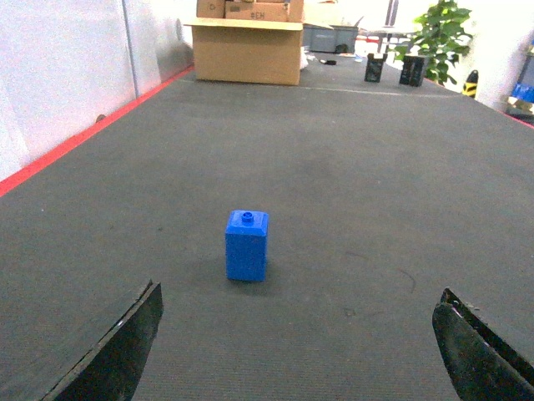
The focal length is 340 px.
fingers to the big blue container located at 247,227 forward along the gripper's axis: 230 mm
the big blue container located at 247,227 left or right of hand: Left
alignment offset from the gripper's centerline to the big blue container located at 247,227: Left 36 mm, down 135 mm
